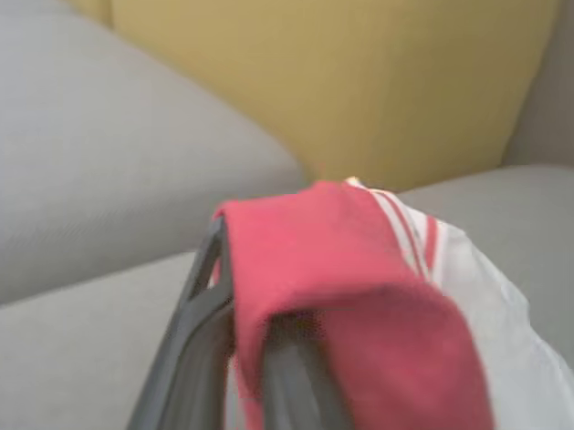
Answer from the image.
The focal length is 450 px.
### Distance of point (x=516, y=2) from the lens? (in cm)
~54.7 cm

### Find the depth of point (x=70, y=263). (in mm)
~411 mm

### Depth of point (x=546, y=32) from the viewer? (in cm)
~61.7 cm

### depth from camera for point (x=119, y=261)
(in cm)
~43.8 cm

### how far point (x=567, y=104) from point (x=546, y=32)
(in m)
~0.112 m

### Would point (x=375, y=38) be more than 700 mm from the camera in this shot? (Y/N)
N

